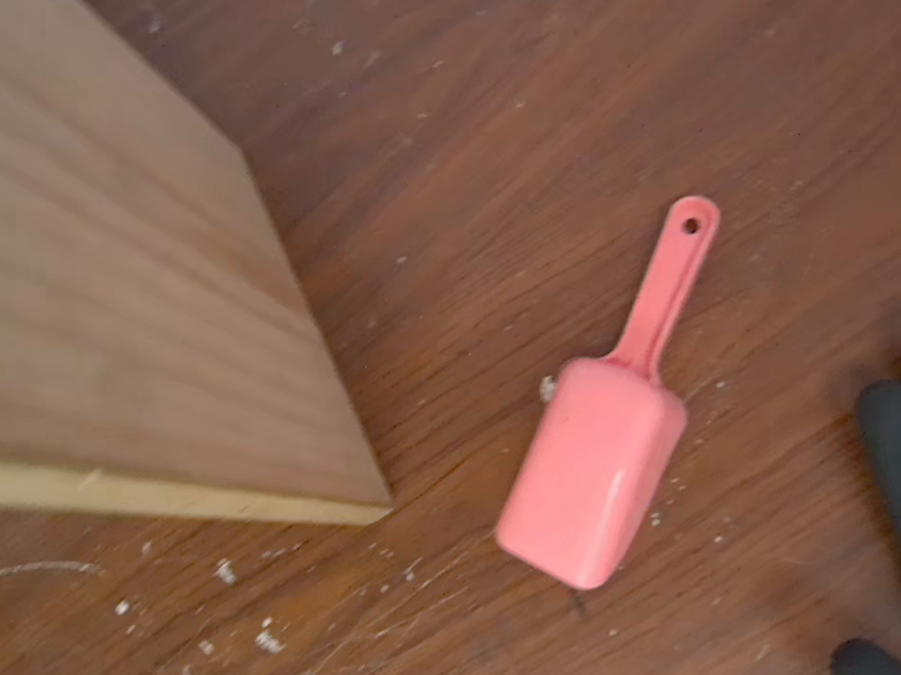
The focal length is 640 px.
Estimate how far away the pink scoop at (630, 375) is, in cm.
26.3
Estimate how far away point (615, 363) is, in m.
0.264
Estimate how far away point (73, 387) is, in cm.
14.9
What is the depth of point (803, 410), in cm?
25.8
